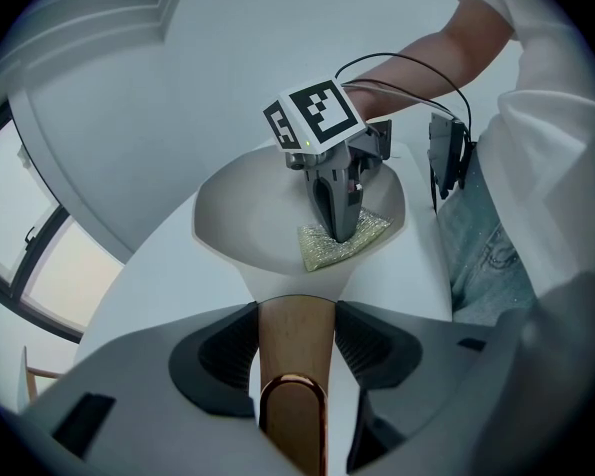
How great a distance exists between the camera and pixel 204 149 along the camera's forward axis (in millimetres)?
994

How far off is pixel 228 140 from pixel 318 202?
1.038 meters

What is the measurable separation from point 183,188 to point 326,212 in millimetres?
1354

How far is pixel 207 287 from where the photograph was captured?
0.215 m

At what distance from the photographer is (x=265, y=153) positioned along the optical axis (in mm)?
288

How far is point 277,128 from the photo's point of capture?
141mm

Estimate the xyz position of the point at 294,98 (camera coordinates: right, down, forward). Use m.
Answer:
(-0.002, -0.117, 0.099)

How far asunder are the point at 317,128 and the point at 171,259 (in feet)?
1.092

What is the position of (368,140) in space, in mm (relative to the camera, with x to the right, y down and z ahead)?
(77, -103, 135)

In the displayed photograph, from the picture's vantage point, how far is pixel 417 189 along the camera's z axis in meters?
0.321

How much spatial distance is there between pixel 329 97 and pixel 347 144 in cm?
4.7

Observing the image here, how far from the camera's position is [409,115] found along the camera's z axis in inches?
17.41

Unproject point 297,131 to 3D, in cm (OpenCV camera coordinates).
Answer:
(0.0, -9.6, 11.8)

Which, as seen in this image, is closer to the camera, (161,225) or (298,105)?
(298,105)

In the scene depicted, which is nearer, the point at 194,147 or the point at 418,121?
the point at 418,121

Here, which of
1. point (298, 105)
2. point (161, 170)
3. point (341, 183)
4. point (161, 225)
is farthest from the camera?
point (161, 170)

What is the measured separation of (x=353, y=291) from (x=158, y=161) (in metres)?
1.365

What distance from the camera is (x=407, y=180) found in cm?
34.8

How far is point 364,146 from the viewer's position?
0.136 metres

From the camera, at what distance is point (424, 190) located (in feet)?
1.044

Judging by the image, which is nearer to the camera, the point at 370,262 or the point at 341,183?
the point at 341,183

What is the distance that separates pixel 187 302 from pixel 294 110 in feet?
0.942

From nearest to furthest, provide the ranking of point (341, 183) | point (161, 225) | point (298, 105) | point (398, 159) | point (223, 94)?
point (298, 105)
point (341, 183)
point (161, 225)
point (398, 159)
point (223, 94)
